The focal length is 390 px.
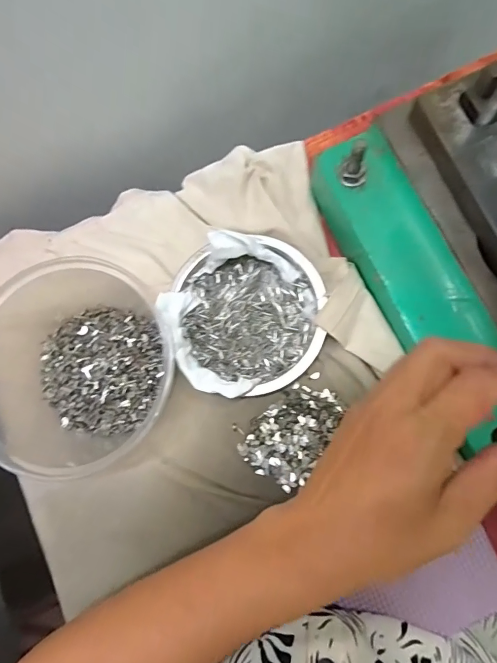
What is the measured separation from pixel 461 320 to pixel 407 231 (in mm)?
70

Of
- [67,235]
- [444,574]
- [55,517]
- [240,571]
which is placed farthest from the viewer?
[67,235]

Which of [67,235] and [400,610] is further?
[67,235]

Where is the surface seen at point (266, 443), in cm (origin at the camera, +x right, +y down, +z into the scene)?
(1.4, 8.5, 29.6)

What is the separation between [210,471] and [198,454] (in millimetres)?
15

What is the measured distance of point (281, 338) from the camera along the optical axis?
12.07 inches

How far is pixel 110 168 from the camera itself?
1.489 feet

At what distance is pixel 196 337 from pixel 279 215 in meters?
0.12

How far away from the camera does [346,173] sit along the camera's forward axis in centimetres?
27.7

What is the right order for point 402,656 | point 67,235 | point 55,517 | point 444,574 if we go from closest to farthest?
point 402,656 < point 444,574 < point 55,517 < point 67,235

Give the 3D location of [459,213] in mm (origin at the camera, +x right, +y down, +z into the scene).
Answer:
(138, -77, 256)

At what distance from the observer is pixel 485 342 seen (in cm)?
24.9

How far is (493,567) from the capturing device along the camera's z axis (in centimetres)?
27.2

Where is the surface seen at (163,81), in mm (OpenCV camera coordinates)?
(-95, -280, 437)

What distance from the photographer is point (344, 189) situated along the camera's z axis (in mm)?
283

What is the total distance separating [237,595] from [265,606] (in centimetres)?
1.4

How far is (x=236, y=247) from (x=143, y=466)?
182mm

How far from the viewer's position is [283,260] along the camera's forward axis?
308 millimetres

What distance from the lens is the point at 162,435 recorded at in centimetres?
29.9

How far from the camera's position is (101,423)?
309 millimetres

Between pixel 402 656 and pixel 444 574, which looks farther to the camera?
pixel 444 574

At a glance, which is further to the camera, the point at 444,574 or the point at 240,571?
the point at 444,574

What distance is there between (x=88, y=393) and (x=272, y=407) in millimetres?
142
